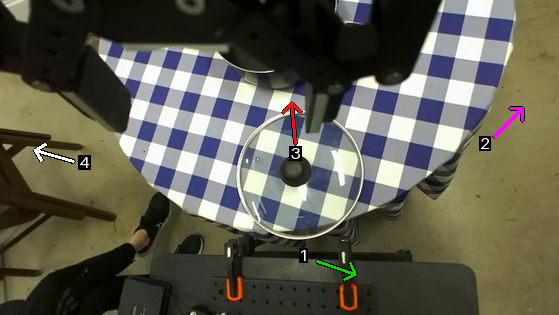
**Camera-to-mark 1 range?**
57.5 centimeters

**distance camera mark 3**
65.4 centimeters

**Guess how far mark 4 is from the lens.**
181.2 centimeters

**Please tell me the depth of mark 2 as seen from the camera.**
127.6 centimeters

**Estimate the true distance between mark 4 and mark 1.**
196.8 centimeters

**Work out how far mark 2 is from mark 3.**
113.2 centimeters

